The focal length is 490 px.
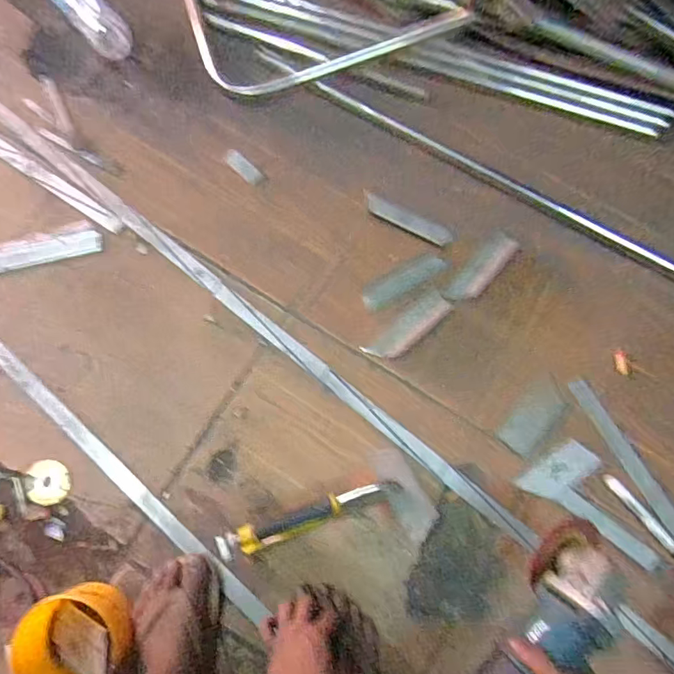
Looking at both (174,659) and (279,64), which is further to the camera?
(279,64)

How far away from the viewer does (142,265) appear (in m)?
0.677

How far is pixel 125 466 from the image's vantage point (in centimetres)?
60.1

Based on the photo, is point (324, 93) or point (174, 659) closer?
point (174, 659)

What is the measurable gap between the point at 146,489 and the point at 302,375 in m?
0.259

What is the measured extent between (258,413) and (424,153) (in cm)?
46.2

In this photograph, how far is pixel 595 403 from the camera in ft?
2.276

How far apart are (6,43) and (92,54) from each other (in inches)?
5.38

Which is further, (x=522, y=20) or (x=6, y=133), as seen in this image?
(x=522, y=20)

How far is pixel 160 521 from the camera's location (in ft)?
1.899

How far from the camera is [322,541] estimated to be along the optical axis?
0.602m

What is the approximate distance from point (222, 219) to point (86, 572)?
52.0 cm

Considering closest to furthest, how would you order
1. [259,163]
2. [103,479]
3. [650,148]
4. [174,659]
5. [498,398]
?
[174,659], [103,479], [498,398], [259,163], [650,148]

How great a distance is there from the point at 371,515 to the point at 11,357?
0.533 meters

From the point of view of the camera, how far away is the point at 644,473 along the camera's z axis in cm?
66.7

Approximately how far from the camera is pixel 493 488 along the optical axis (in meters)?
0.653

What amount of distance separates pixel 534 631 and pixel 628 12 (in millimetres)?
840

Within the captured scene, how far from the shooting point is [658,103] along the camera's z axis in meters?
0.836

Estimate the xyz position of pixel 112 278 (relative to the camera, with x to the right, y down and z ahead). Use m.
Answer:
(-0.323, -0.080, 0.667)

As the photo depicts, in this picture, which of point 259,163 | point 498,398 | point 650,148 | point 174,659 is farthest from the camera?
point 650,148

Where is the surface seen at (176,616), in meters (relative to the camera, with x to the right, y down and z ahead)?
(-0.188, 0.326, 0.515)

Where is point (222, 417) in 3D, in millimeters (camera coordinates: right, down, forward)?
(-159, 113, 636)

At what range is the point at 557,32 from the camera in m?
0.801
